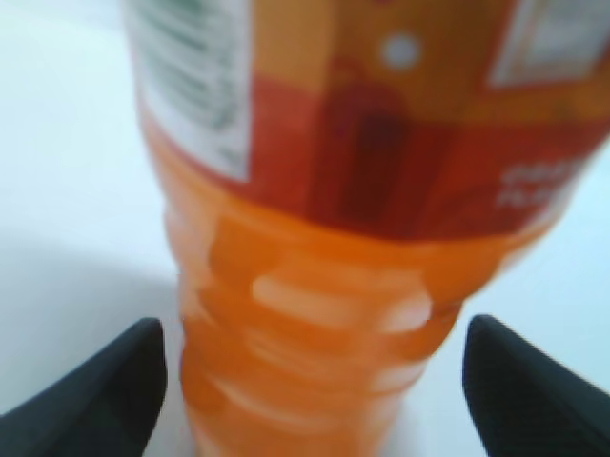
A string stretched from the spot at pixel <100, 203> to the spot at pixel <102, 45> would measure 0.120 meters.
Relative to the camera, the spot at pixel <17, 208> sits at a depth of 0.177 meters.
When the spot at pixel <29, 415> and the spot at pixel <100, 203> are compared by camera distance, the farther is the spot at pixel <100, 203>.
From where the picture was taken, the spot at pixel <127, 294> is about 0.158 meters away.
